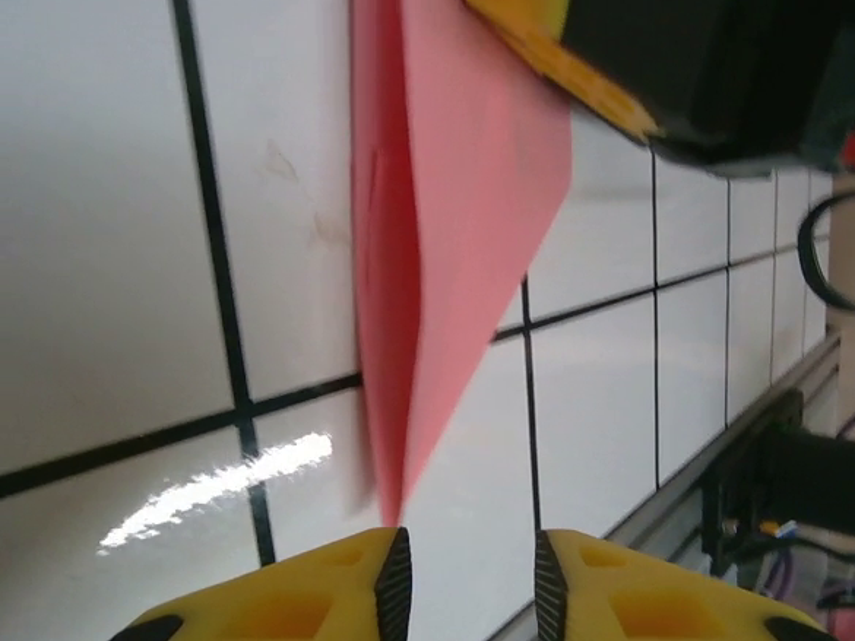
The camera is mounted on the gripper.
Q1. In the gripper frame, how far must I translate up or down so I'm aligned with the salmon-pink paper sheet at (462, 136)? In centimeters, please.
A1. Up by 5.3 cm.

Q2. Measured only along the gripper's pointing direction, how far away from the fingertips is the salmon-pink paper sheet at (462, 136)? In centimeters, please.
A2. 10.1 cm.

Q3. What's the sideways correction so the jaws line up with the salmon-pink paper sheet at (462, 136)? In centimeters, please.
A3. Left by 0.3 cm.

